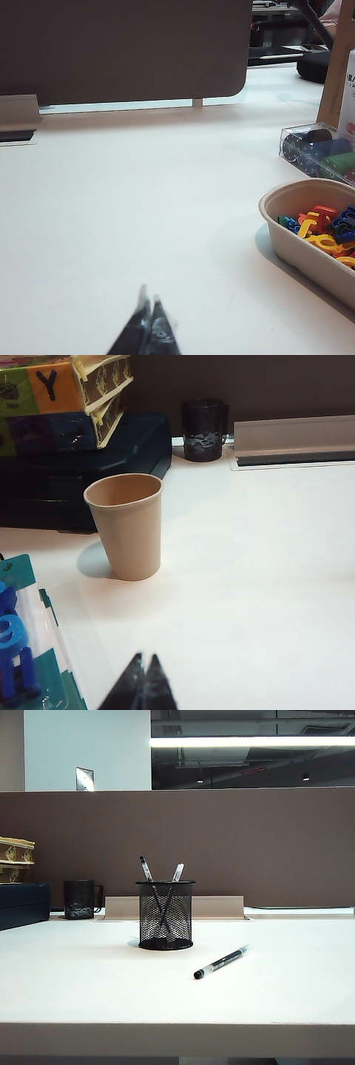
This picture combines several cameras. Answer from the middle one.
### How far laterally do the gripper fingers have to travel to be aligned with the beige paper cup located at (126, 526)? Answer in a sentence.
Lining my fingers up with the beige paper cup located at (126, 526) takes a sideways move of 1.6 in to the left.

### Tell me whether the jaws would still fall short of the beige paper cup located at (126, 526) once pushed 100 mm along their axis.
yes

